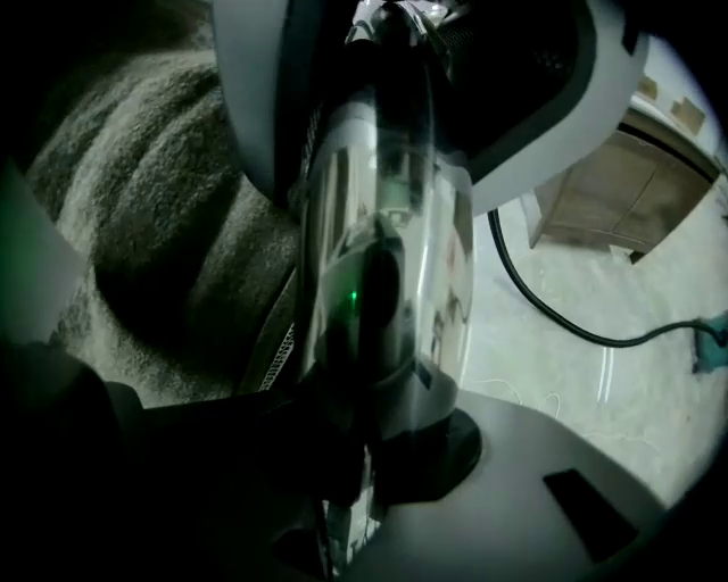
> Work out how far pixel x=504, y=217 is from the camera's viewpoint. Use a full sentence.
The estimated depth of pixel x=504, y=217 from the camera is 0.766 m.
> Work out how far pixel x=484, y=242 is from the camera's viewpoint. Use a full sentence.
The estimated depth of pixel x=484, y=242 from the camera is 0.779 m.
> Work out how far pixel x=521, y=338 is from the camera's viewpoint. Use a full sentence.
The estimated depth of pixel x=521, y=338 from the camera is 0.575 m.
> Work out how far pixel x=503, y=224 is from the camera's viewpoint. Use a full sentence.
The estimated depth of pixel x=503, y=224 from the camera is 0.759 m.
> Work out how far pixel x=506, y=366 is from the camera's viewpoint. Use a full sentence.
The estimated depth of pixel x=506, y=366 from the camera is 0.566 m.
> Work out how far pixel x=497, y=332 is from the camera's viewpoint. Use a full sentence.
The estimated depth of pixel x=497, y=332 from the camera is 0.629 m.
